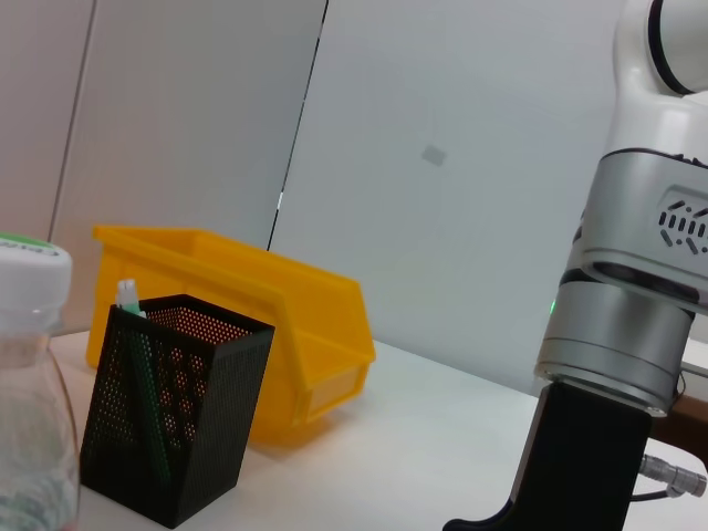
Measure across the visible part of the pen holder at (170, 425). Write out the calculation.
True span ≈ 9.9 cm
Opposite edges: (93, 390), (250, 430)
Span in the image = sqrt((250 - 93)^2 + (430 - 390)^2) = 162 px
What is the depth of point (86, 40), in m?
0.567
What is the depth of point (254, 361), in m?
0.408
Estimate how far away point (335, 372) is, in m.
0.529
